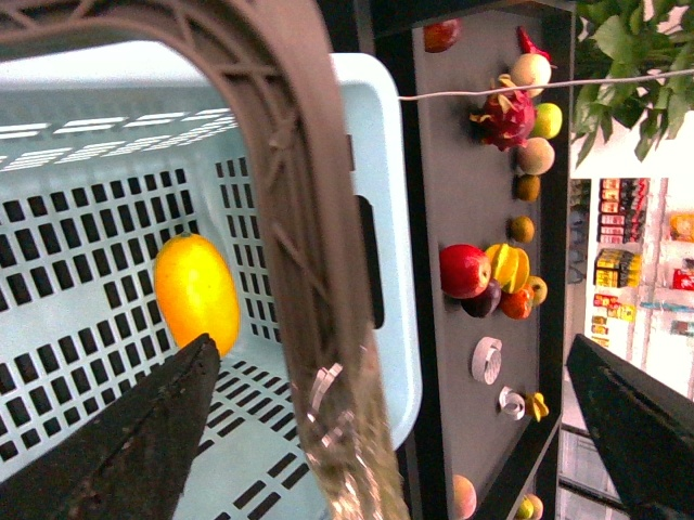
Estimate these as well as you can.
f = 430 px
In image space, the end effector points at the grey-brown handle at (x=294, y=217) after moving up.
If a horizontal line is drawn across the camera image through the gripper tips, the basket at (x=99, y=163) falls above it.
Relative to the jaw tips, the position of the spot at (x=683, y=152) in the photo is higher.
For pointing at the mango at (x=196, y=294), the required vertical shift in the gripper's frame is down.
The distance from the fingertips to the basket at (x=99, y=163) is 12.1 inches.
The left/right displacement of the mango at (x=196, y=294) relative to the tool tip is 4.9 inches left.
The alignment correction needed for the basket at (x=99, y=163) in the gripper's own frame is 7.7 inches left and 1.0 inches down.
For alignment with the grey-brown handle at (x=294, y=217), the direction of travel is left.
